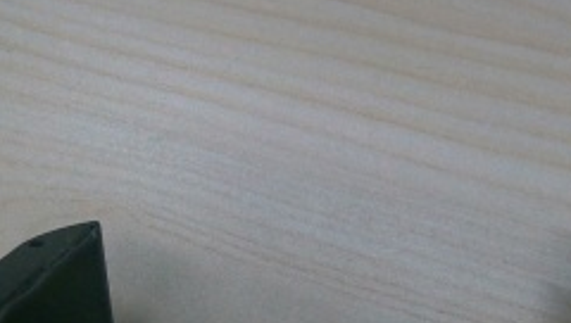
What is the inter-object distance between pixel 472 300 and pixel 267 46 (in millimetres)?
79

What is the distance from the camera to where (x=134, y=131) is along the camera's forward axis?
0.12 meters

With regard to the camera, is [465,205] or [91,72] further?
[91,72]

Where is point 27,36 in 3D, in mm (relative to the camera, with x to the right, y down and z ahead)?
(-66, -32, 139)

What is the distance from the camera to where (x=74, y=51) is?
0.447 feet

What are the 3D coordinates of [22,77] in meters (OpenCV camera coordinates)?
(-0.065, -0.020, 0.132)

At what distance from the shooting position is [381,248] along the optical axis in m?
0.10

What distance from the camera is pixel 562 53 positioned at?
13.0 cm

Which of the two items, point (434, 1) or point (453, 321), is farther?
point (434, 1)

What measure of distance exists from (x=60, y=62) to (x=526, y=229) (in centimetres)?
11.7

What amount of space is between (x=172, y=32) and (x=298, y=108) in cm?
4.1

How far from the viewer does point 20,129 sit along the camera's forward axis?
124mm

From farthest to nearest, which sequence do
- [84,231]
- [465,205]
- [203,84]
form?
[203,84]
[465,205]
[84,231]

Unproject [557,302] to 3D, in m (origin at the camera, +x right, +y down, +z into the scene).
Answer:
(0.053, 0.028, 0.097)

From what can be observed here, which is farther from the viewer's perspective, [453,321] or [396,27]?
[396,27]

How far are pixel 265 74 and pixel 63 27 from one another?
56mm

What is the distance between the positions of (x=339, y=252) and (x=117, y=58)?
0.247 ft

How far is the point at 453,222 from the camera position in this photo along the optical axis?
0.11m

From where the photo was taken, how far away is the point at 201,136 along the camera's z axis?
0.396 feet

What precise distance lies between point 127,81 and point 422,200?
0.250 feet

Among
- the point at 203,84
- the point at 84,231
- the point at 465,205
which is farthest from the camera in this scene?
the point at 203,84

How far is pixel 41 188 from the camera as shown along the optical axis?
115mm

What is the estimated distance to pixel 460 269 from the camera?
0.10 metres
